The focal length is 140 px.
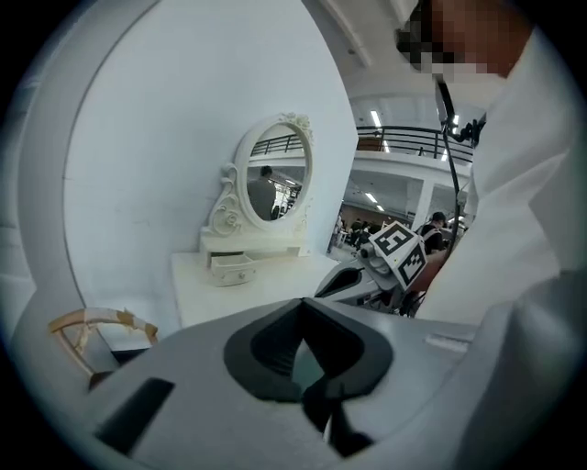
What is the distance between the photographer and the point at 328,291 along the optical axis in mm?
228

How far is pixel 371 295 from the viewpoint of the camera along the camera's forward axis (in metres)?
0.193

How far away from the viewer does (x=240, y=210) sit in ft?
2.186

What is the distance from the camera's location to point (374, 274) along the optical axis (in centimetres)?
20.3

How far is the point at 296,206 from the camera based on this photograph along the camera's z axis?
1.035 metres

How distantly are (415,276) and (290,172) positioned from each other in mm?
952

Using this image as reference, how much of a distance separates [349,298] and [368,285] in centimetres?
3.6

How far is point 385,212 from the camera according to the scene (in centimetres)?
490.6

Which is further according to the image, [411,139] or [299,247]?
[411,139]

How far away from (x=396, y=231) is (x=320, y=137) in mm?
1069

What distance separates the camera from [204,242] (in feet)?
1.753

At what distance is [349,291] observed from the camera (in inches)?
7.98

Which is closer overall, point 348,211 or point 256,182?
point 256,182

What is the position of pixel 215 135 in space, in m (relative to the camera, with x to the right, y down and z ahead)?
(-0.366, -0.450, 0.493)

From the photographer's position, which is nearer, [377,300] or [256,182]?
[377,300]

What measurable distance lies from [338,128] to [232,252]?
139.6 cm

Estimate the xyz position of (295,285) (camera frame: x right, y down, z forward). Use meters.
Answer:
(-0.006, 0.238, 0.633)

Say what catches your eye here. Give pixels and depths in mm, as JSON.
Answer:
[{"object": "open drawer", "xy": [231, 269], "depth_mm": 465}]
